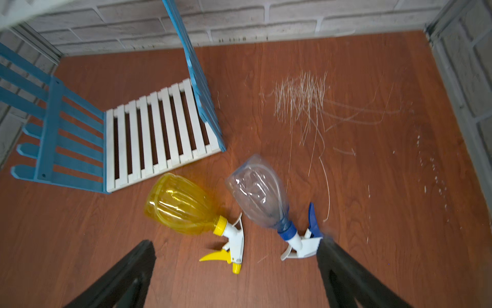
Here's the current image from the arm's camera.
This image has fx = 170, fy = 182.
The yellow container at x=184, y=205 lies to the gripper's left.
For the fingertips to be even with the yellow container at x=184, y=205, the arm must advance 16.9 centimeters.
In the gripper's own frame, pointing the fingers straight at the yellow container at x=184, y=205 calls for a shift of 9.5 centimeters to the left and 12.8 centimeters down.
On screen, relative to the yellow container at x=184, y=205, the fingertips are lower.
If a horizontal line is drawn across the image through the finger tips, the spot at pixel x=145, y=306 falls below it.
